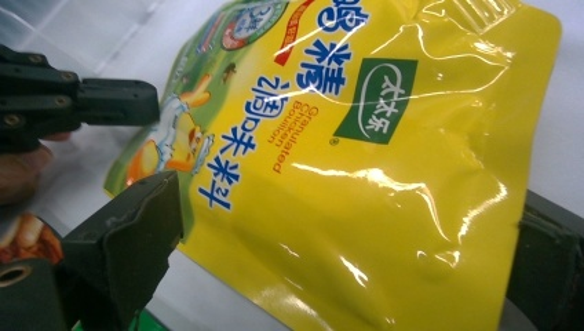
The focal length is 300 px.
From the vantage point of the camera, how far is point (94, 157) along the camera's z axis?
0.205m

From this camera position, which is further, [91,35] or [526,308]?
[91,35]

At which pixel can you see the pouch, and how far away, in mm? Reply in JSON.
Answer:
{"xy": [358, 171], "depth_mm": 99}

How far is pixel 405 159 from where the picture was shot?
0.097m

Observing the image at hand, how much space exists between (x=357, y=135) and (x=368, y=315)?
2.26 inches

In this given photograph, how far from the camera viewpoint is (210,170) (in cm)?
12.3

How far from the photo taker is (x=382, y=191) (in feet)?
0.309

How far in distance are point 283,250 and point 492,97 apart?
8.6 centimetres

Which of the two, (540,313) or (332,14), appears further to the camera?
(332,14)

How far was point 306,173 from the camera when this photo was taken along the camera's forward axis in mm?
105

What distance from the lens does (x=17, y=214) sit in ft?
0.696

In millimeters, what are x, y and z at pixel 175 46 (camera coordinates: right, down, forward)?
(-88, -91, 228)

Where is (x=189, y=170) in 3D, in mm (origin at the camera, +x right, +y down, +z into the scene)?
(-45, 2, 131)

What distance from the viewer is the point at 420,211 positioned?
88mm

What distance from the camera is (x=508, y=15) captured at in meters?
0.105

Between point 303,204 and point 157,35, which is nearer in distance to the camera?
point 303,204

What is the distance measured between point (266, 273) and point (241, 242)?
15 mm

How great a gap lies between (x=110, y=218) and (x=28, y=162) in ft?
0.480
